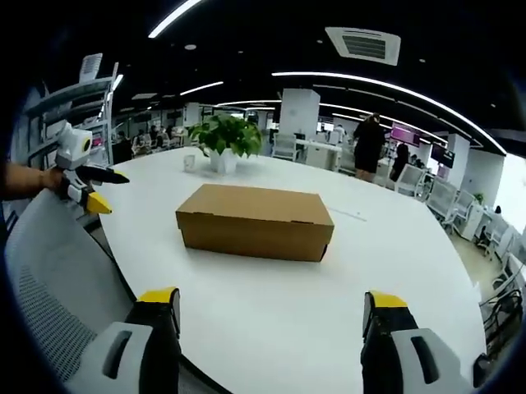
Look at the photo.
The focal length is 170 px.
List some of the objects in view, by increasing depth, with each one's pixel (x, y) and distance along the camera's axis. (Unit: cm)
white desk: [251, 325], 20.7 cm
brown cardboard box: [252, 222], 29.8 cm
green potted plant: [222, 139], 70.2 cm
white cup: [189, 161], 82.0 cm
white office chair: [410, 179], 196.7 cm
white office chair: [347, 161], 288.8 cm
white desk: [319, 154], 304.4 cm
white office chair: [284, 145], 331.1 cm

